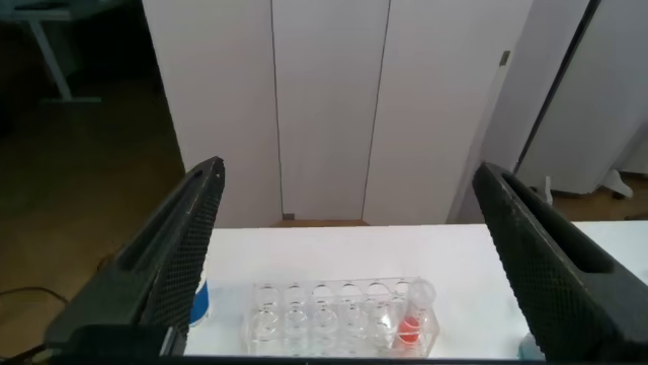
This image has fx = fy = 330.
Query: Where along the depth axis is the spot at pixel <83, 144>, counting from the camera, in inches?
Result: 90.4 in
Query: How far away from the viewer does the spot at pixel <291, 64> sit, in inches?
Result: 48.2 in
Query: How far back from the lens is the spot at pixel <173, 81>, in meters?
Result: 1.033 m
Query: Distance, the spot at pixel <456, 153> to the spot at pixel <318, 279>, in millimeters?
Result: 847 mm
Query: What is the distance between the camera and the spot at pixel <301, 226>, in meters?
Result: 1.643 m
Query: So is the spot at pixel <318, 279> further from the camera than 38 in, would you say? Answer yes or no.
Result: No
